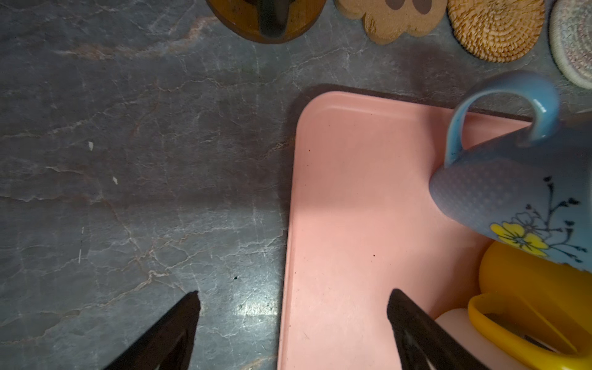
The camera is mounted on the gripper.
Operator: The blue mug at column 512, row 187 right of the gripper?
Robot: yes
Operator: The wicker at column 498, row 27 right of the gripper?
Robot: yes
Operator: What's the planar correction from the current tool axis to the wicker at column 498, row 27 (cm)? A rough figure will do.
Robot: right 20 and up 12
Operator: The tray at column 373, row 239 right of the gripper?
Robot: yes
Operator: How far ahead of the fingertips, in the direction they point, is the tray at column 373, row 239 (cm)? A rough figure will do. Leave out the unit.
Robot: 8
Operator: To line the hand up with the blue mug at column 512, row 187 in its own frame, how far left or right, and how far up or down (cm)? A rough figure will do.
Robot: right 13 and up 3
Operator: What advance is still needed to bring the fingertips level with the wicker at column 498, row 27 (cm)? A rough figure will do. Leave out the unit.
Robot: 18
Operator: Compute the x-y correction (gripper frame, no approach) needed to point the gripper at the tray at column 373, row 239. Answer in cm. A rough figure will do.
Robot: right 7 and down 4
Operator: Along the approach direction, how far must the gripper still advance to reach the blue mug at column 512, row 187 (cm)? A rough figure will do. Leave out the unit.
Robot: 4
